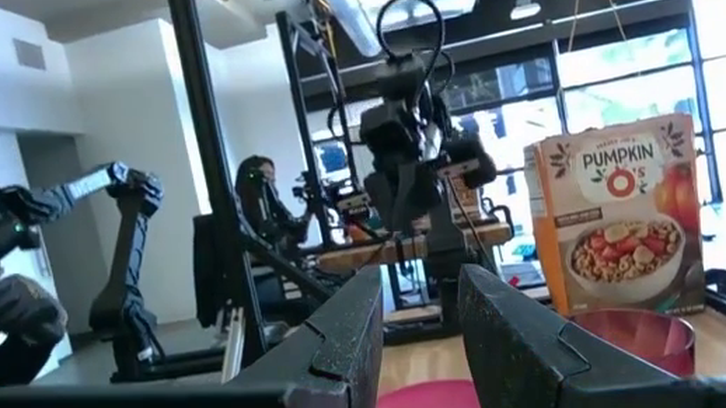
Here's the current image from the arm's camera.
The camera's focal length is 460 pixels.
### Estimate the distance from the camera to the surface at (147, 56). Answer in feet.
13.4 feet

### Could you figure out which of the surface at (534, 117) and the surface at (555, 349) is farther away?
the surface at (534, 117)

### Can you estimate how far the surface at (534, 117) is from the surface at (147, 56)? Answer in feet.
11.9 feet

